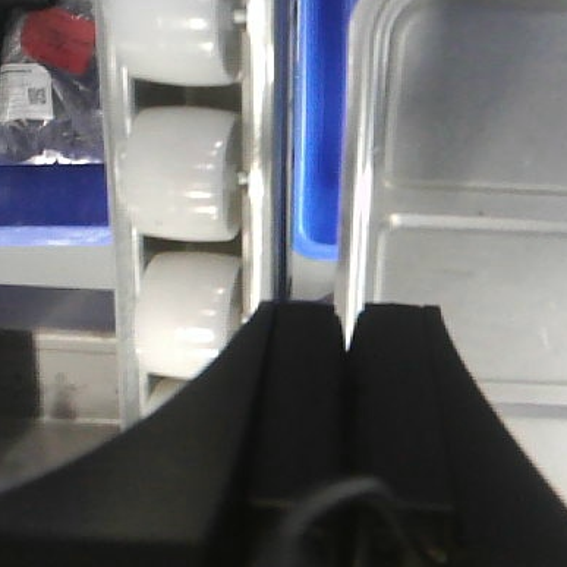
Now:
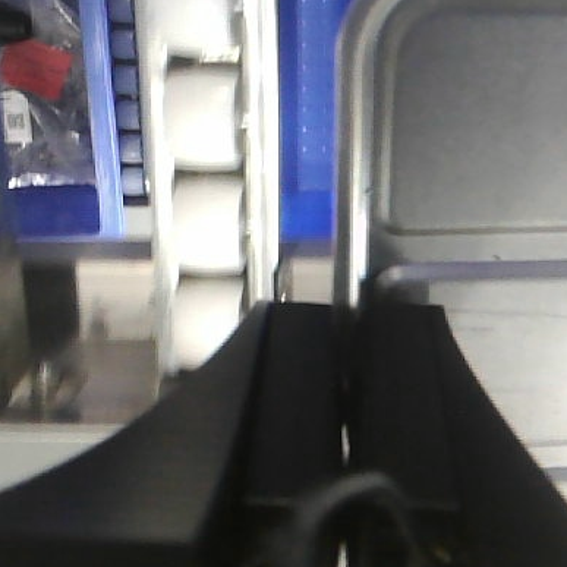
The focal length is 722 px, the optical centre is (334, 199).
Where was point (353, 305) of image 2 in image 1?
moved
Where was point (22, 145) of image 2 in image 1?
[43, 122]
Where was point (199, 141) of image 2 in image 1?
[183, 208]
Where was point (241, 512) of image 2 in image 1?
on the gripper
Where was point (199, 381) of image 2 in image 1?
on the gripper
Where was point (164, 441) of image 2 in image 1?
on the gripper
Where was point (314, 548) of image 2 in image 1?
on the gripper
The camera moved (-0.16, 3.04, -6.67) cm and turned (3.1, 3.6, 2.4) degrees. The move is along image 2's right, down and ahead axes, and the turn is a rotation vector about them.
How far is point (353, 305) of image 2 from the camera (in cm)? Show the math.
In image 1: it moved, so can't triangulate
Depth by eye: about 11.7 cm
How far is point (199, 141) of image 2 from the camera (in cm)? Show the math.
In image 1: (183, 208)
Lens distortion: small
With the camera's turn undone = (183, 208) rotated by (-3.1, -3.6, -2.4) degrees = (136, 255)
Parallax in y = 255 - 141 = 114 px
Pixels from centre = 255 - 199 = 56 px
Depth = (focal length * move down - pixels from centre * move ahead) / parallax = (722 * 3.04 - 56 * (-6.67)) / 114 = (2194.88 - (-373.52)) / 114 = 2568.4 / 114 = 22.5 cm
